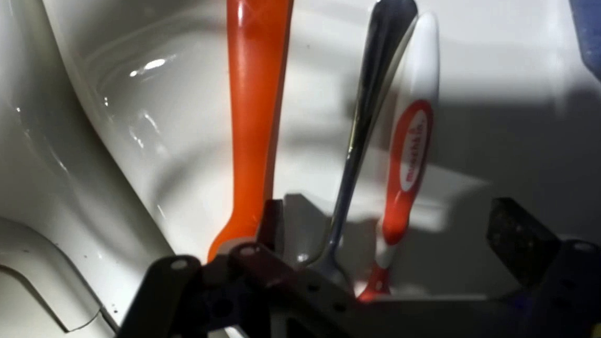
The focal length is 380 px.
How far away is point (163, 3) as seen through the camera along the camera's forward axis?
0.513 ft

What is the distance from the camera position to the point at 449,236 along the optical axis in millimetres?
197

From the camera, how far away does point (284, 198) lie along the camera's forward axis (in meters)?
0.181

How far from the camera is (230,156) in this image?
0.172 metres

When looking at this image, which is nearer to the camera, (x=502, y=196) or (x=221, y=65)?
(x=221, y=65)

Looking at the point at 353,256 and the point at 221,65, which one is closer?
the point at 221,65

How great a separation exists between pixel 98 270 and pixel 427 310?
152 millimetres

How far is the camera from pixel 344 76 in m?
0.163

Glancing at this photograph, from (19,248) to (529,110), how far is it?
0.232 metres

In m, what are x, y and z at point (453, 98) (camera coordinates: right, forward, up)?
(0.069, 0.170, 0.032)

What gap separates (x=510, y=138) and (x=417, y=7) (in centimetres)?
7.8

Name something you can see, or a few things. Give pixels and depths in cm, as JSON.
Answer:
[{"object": "worktop", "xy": [481, 68], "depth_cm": 16.6}, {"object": "metal utensil", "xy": [365, 101], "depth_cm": 16.7}, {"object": "red-and-white utensil", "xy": [411, 152], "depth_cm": 17.5}, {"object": "orange utensil", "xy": [253, 109], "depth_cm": 15.8}]

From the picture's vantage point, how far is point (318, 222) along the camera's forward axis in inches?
7.34

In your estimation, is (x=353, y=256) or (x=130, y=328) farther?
(x=353, y=256)

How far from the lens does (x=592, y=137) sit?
184 millimetres

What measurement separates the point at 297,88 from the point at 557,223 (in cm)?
15.7

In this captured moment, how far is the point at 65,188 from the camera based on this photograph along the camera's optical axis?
0.168 metres

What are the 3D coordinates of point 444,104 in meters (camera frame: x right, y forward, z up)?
(0.065, 0.171, 0.029)
